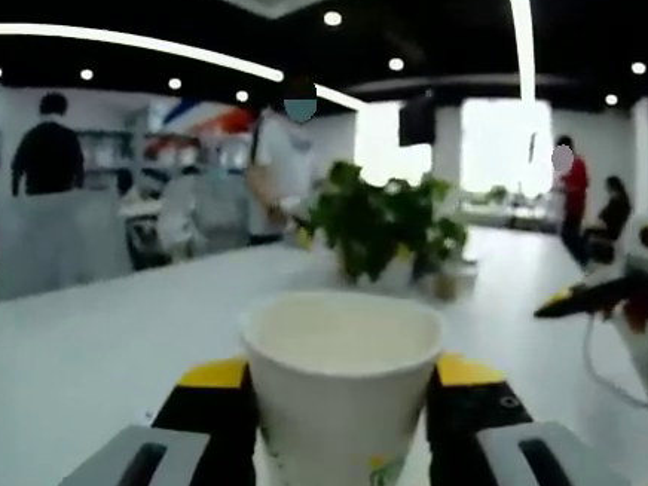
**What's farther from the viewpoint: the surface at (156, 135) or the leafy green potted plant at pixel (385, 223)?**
The surface at (156, 135)

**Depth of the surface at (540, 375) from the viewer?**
37.5 centimetres

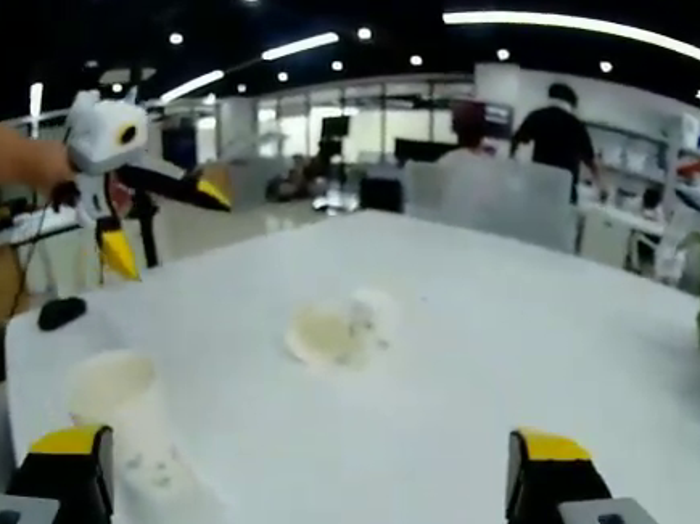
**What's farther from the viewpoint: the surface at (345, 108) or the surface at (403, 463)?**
The surface at (345, 108)

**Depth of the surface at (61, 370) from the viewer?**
30.3 centimetres

